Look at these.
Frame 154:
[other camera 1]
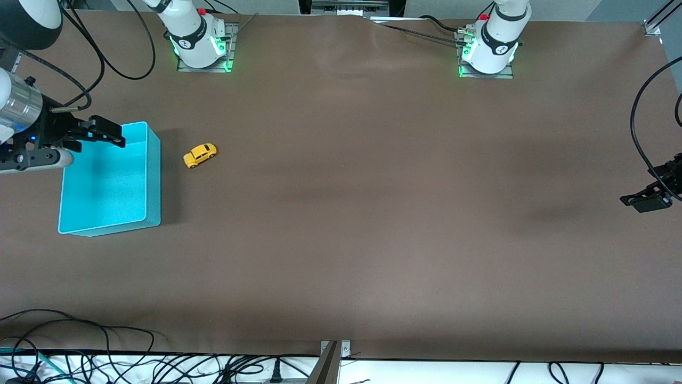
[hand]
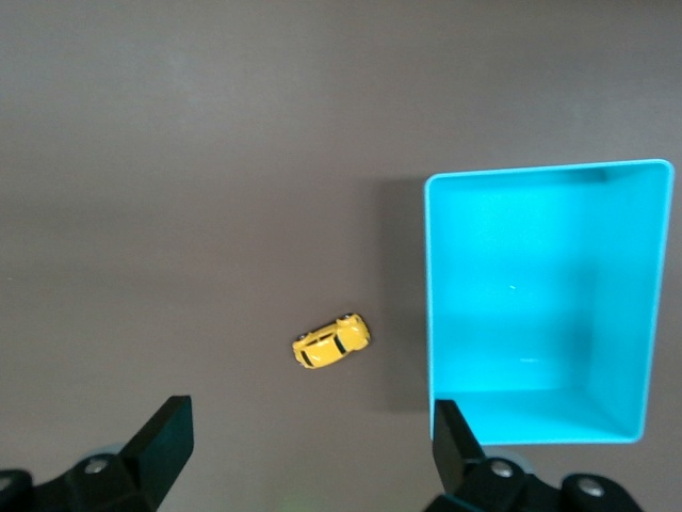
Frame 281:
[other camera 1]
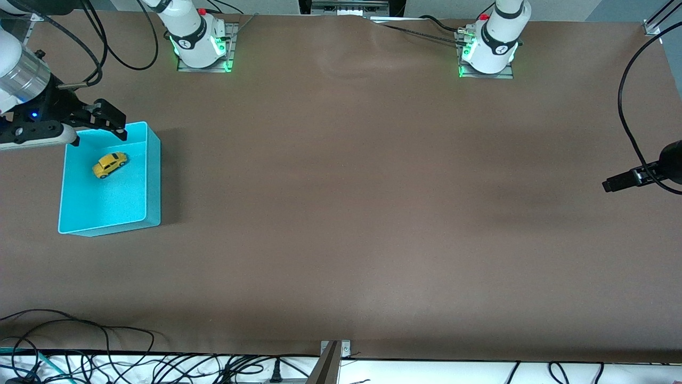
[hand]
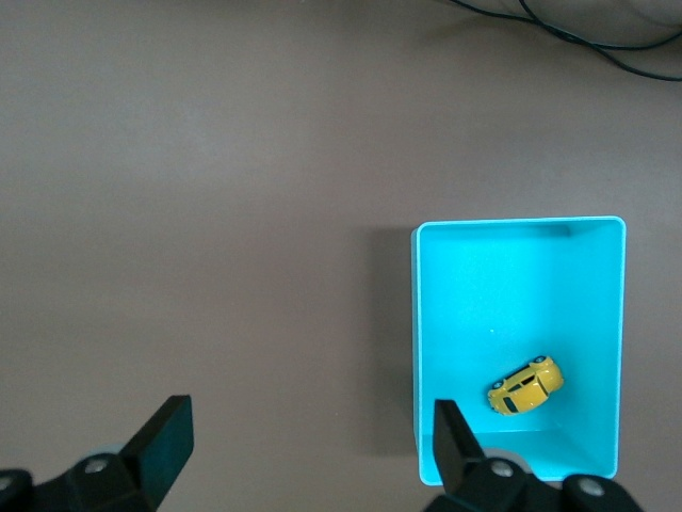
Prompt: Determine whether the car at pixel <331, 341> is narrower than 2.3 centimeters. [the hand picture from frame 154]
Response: Nope.

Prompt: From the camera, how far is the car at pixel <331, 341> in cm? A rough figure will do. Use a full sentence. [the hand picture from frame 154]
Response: Looking through the camera, the car at pixel <331, 341> is about 54 centimeters away.

